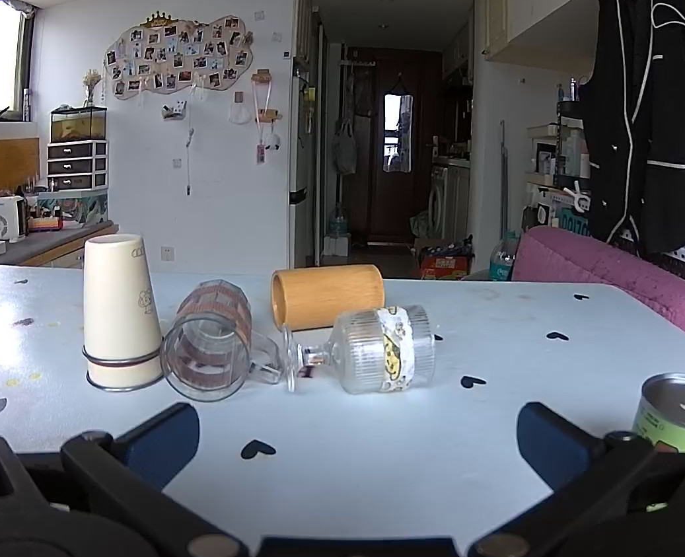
<question>distance from camera to the white cup at (119, 315), in inches?</question>
<answer>15.6</answer>
<question>Please determine how far apart the wooden cup at (329, 295) and the white cup at (119, 315) are. Give it in inches.</question>
<answer>9.1</answer>
<question>Tell me how far into the scene point (629, 131) sits, measured from the camera. Give it in inches.</question>
<answer>34.7</answer>
<question>Which is at a greater distance from the camera, point (3, 2) or the wooden cup at (329, 295)?</question>
<answer>point (3, 2)</answer>
<question>the depth at point (26, 484), in inches?</question>
<answer>2.5</answer>
